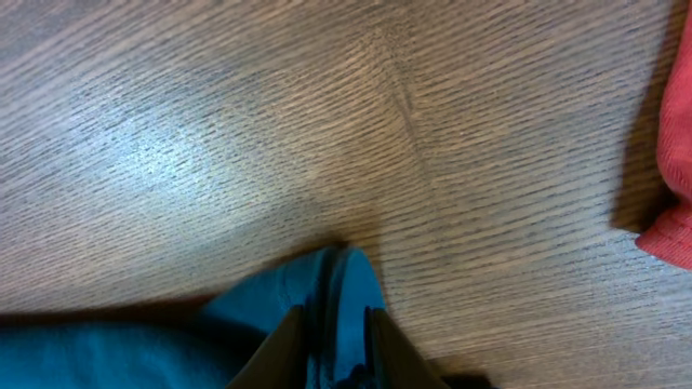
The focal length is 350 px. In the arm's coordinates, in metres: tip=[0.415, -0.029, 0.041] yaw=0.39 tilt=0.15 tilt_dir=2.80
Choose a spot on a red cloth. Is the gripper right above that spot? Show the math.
Red cloth: pixel (664, 241)
Going straight down, the gripper lands at: (356, 245)
Error right in the image ≈ 0.101 m
Error up in the image ≈ 0.012 m
Image right, in the arm's axes = (cos(yaw), sin(yaw)) = (cos(0.39), sin(0.39)) = (0.925, 0.380)
Image up, in the arm's axes = (-sin(yaw), cos(yaw)) = (-0.380, 0.925)
Move = error right · image right + error up · image up = 0.101 · (0.925, 0.380) + 0.012 · (-0.380, 0.925) = (0.089, 0.049) m
New position = tip + move = (0.415, -0.029) + (0.089, 0.049) = (0.504, 0.020) m
Length of the move = √(0.089² + 0.049²) = 0.102 m
Lined up (within 0.02 m)? 0.102 ≥ 0.02, so no
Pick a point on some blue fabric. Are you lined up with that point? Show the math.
Blue fabric: pixel (97, 356)
Going straight down, the gripper lands at: (356, 245)
Error right in the image ≈ -0.130 m
Error up in the image ≈ -0.073 m
Image right, in the arm's axes = (cos(yaw), sin(yaw)) = (cos(0.39), sin(0.39)) = (0.925, 0.380)
Image up, in the arm's axes = (-sin(yaw), cos(yaw)) = (-0.380, 0.925)
Move = error right · image right + error up · image up = -0.130 · (0.925, 0.380) + (-0.073) · (-0.380, 0.925) = (-0.093, -0.117) m
New position = tip + move = (0.415, -0.029) + (-0.093, -0.117) = (0.322, -0.146) m
Length of the move = √((-0.093)² + (-0.117)²) = 0.149 m
Lined up (within 0.02 m)? 0.149 ≥ 0.02, so no
